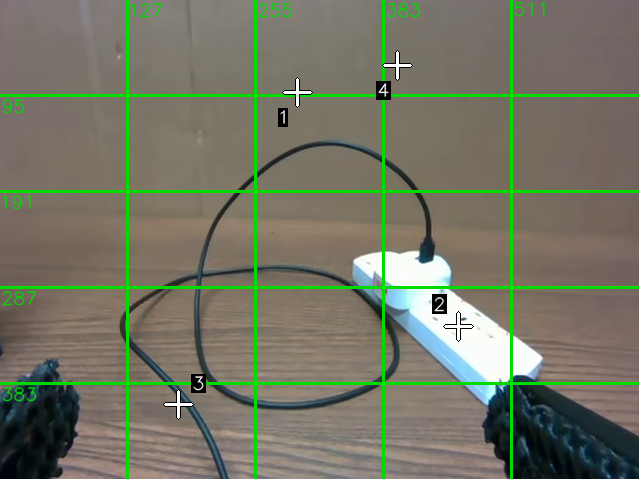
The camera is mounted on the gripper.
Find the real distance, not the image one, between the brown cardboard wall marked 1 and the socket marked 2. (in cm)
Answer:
approximately 35.9 cm
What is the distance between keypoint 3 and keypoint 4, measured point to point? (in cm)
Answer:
approximately 46.4 cm
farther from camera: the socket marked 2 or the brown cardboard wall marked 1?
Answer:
the brown cardboard wall
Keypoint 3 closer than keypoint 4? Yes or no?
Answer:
yes
